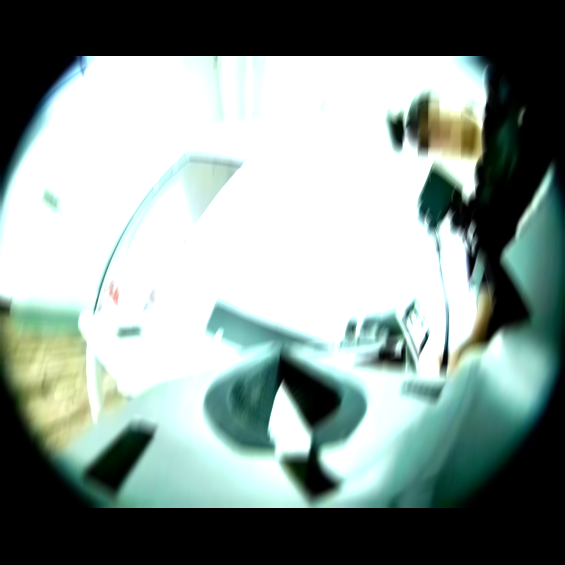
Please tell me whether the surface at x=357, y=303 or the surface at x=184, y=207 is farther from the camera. The surface at x=184, y=207
